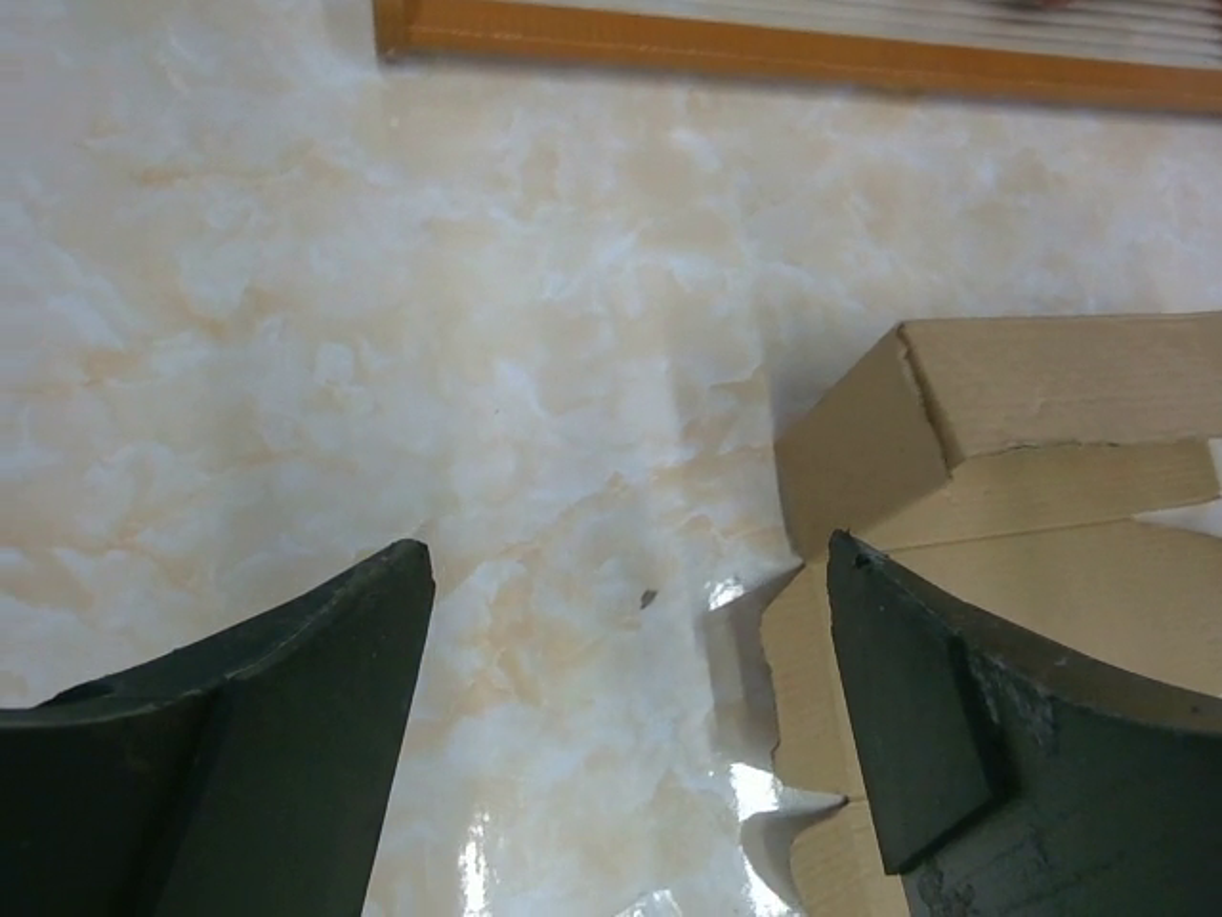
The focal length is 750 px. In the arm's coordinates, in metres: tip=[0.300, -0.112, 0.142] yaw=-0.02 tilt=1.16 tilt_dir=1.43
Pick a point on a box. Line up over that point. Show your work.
Box: at (995, 449)
Spot straight below the gripper: (536, 604)
Error right in the image ≈ 0.112 m
Error up in the image ≈ 0.036 m
Image right, in the arm's axes = (cos(yaw), sin(yaw)) = (cos(-0.02), sin(-0.02)) = (1.000, -0.020)
Image up, in the arm's axes = (-sin(yaw), cos(yaw)) = (0.020, 1.000)
Move = error right × image right + error up × image up = 0.112 × (1.000, -0.020) + 0.036 × (0.020, 1.000) = (0.113, 0.034) m
Target = tip + move = (0.300, -0.112) + (0.113, 0.034) = (0.413, -0.078) m
Length of the move = √(0.113² + 0.034²) = 0.118 m
Lined up already (within 0.02 m)? 0.118 ≥ 0.02, so no
